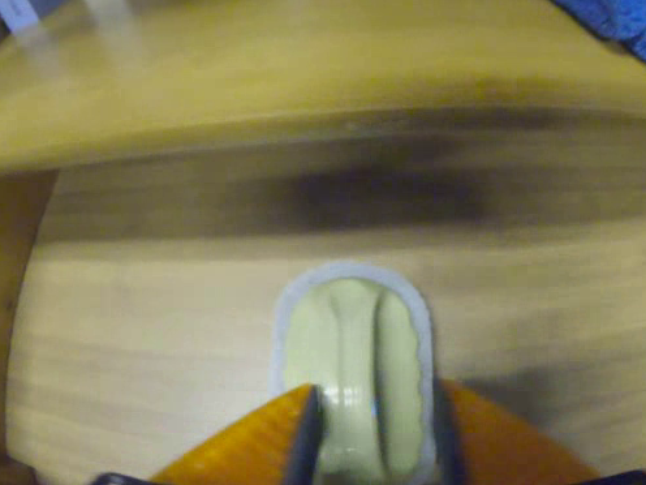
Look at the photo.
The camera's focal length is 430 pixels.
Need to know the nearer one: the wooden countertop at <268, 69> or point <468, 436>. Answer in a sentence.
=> Point <468, 436> is closest.
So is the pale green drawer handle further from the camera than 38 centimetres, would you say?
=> No.
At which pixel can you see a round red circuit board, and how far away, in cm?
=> I can't answer that: there isn't a round red circuit board in the photo.
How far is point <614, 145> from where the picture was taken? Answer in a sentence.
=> I'd say 23.3 centimetres.
